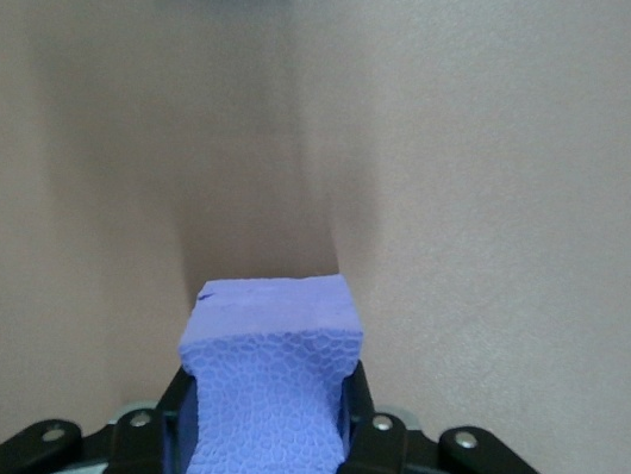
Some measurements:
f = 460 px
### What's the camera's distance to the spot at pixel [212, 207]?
20.4 cm.

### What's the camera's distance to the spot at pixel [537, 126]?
19.1 cm.

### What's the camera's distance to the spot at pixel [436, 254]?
20.1 cm.

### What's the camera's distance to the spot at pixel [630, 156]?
19.0 cm.

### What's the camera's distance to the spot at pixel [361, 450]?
10.4 cm.

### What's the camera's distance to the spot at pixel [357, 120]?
19.5 cm.

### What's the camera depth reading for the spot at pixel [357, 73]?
19.2 cm.

